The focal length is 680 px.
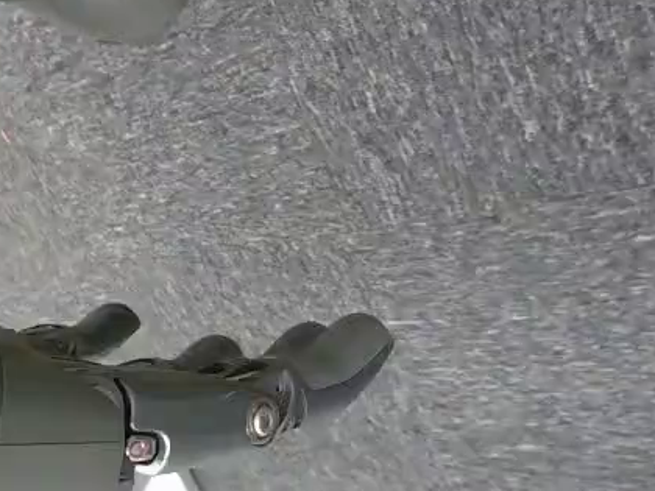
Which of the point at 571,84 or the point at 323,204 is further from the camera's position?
the point at 323,204

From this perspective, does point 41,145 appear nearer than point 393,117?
No

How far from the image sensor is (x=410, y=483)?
0.910 metres

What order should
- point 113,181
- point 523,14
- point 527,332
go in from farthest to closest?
point 113,181 > point 527,332 > point 523,14

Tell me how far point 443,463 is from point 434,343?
0.181m

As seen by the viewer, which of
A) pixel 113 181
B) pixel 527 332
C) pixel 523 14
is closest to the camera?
pixel 523 14

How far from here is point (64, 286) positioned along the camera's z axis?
1.086m

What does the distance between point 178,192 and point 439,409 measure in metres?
0.411

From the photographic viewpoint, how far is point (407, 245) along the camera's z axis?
2.396 ft

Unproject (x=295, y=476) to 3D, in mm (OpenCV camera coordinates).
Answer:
(-50, 347, 1021)

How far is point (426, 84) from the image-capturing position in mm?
634

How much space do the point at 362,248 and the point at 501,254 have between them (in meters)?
0.145

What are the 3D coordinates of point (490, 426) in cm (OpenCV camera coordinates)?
(17.7, 20.3, 79.9)

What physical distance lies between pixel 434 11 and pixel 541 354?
1.160 ft

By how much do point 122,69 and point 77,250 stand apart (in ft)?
1.147

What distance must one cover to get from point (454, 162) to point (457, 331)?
195 mm

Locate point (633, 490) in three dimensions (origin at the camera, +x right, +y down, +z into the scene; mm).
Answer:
(307, 251, 754)

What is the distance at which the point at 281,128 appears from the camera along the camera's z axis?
0.729m

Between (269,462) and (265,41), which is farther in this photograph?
(269,462)

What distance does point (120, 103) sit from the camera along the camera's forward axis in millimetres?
825

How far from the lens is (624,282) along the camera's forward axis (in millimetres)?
648

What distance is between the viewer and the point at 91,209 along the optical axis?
953 mm

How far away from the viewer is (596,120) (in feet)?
1.930
